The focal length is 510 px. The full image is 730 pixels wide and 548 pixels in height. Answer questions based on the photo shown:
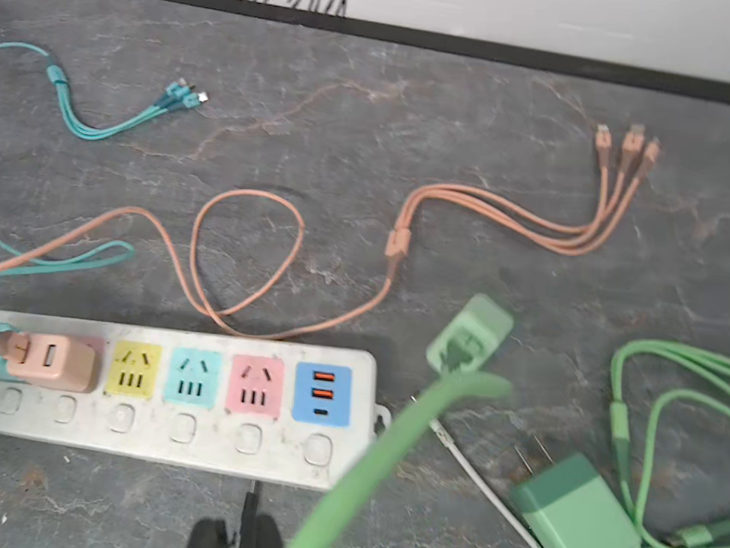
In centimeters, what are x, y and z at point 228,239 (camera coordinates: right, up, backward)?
(-10.9, 2.6, -38.9)

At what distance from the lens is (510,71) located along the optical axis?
463mm

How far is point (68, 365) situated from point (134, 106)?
26.6 cm

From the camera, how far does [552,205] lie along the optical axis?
0.414m

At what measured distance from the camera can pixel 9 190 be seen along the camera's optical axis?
1.303ft

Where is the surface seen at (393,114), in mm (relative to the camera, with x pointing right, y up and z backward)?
(20, 126, -443)

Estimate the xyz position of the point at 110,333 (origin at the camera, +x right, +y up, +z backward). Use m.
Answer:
(-0.176, -0.040, -0.322)

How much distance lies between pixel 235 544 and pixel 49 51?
1.578 feet

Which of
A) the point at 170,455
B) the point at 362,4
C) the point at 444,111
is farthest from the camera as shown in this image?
the point at 362,4

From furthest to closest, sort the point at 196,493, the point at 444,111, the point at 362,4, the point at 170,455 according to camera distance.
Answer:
the point at 362,4 → the point at 444,111 → the point at 196,493 → the point at 170,455

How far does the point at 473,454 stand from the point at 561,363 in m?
0.080

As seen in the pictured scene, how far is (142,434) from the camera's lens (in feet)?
0.977

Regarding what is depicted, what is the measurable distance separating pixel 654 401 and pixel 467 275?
4.82 inches

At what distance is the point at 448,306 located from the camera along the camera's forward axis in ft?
1.237

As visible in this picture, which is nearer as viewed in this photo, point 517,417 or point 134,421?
point 134,421

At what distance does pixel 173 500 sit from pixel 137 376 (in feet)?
0.255

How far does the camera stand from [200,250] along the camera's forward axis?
38.4cm

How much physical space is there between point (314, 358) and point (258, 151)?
0.187 metres

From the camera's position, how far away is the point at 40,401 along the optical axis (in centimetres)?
29.9

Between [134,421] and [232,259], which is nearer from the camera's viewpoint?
[134,421]

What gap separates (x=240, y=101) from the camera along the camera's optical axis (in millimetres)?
445

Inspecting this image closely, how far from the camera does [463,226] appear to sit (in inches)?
15.84

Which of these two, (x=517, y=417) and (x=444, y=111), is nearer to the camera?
(x=517, y=417)
